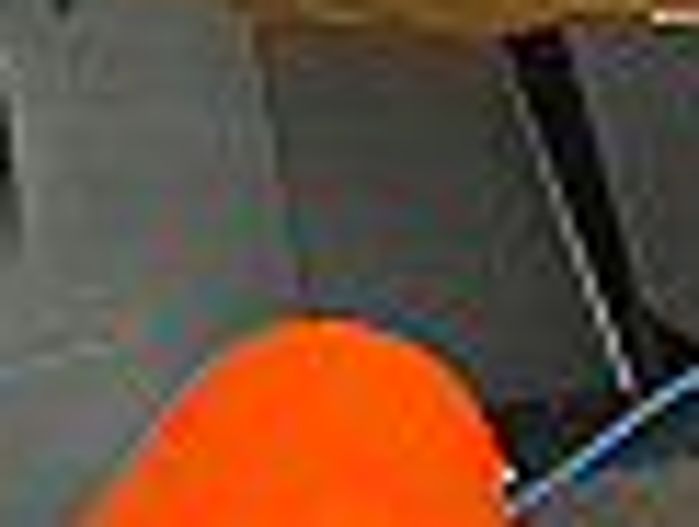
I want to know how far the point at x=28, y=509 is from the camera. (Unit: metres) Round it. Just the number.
0.40
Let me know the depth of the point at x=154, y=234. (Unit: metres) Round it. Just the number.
0.47
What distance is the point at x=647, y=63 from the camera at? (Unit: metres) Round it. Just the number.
0.63
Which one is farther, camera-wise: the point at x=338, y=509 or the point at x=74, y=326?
point at x=74, y=326
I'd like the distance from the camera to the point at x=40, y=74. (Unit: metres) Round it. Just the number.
0.48
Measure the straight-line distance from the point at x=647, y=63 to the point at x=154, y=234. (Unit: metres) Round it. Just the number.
0.33
